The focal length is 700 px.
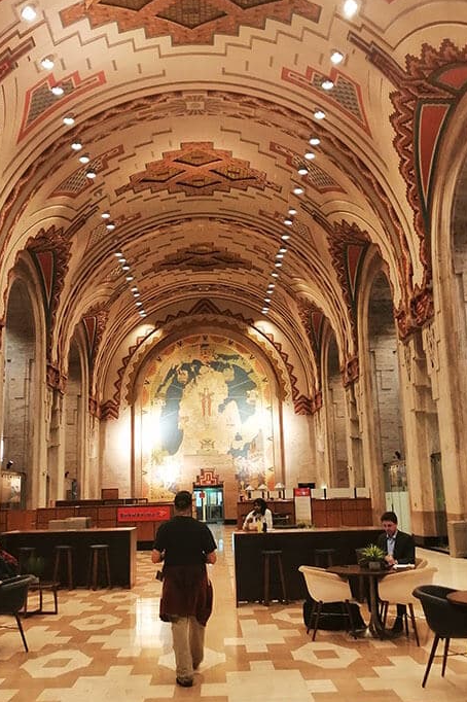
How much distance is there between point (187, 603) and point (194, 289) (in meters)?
23.4

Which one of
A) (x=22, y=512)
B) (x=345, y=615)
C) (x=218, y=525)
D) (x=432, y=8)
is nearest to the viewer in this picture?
(x=345, y=615)

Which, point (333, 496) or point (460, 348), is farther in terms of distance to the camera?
point (333, 496)

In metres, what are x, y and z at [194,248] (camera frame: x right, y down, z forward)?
(-1.29, -3.41, 23.28)

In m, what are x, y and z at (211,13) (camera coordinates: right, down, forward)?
(-0.34, -5.22, 10.86)

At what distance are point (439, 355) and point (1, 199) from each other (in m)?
8.23

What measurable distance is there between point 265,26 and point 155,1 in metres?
1.75

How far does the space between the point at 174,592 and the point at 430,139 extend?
8873 millimetres

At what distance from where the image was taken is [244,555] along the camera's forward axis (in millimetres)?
8750

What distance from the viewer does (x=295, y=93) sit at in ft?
40.7

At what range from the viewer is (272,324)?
28.9 m

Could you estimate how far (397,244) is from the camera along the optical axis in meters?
13.6

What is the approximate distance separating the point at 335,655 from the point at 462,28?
7.28 meters

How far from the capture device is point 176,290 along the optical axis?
27624 millimetres

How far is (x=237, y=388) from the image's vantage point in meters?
29.6

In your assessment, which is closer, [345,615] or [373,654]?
[373,654]

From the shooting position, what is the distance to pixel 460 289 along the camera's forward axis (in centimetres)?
1199

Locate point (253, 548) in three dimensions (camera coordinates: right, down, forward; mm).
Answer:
(250, 2468, 8768)

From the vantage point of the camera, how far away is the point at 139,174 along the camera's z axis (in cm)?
1666

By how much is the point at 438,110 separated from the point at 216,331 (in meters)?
19.8

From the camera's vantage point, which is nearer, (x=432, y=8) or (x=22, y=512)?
(x=432, y=8)

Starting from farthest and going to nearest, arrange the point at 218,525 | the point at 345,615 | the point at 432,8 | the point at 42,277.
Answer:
the point at 218,525, the point at 42,277, the point at 432,8, the point at 345,615

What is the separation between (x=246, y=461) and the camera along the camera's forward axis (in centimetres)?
2890
